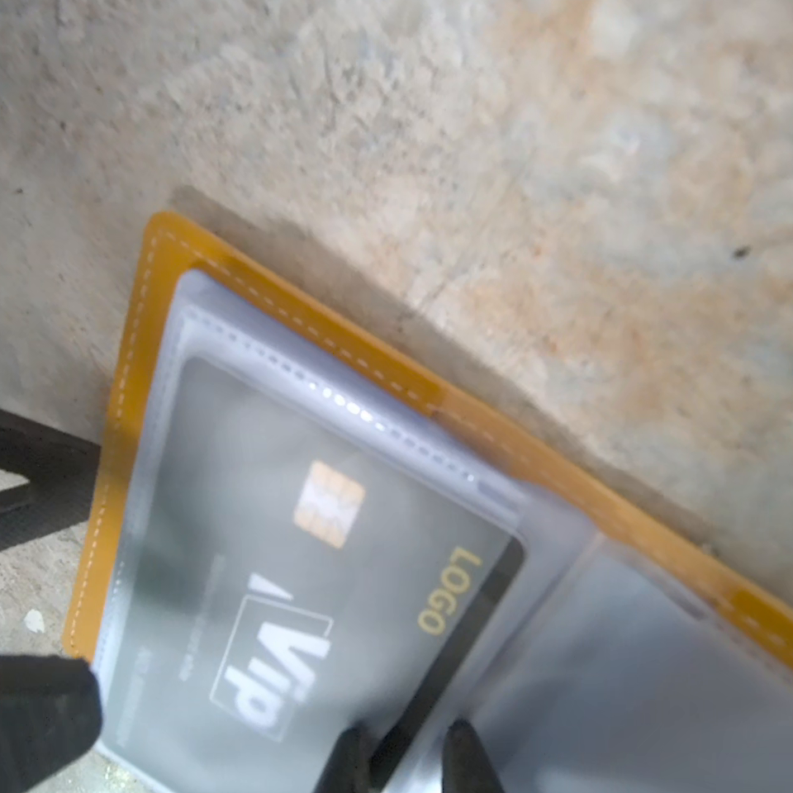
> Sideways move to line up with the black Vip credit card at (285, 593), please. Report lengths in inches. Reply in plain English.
Close to 0.9 inches left.
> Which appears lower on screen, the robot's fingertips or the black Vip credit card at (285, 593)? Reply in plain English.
In the 2D image, the robot's fingertips appear lower than the black Vip credit card at (285, 593).
